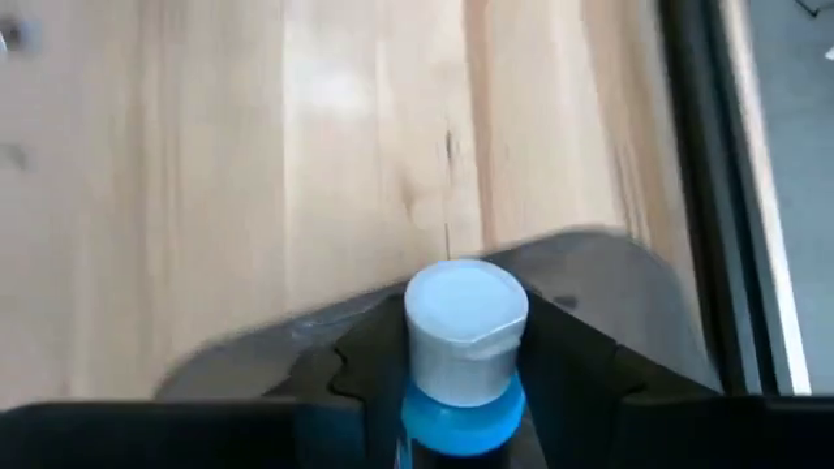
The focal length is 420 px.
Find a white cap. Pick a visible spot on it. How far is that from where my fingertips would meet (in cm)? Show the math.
Where the fingertips would meet: at (467, 306), depth ≈ 10.9 cm
White cap: at (464, 293), depth ≈ 9.5 cm
Ahead = object depth - fingertip depth = 9.5 - 10.9 = -1.4 cm
Right of the fingertips ≈ -0.2 cm
Down from the fingertips ≈ -0.5 cm
Distance = sqrt(ahead^2 + right^2 + down^2) = sqrt((-1.4)^2 + (-0.2)^2 + (-0.5)^2) = 1.5 cm
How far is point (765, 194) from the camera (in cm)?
18.6
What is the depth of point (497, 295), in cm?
9.5
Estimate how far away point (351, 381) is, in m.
0.06
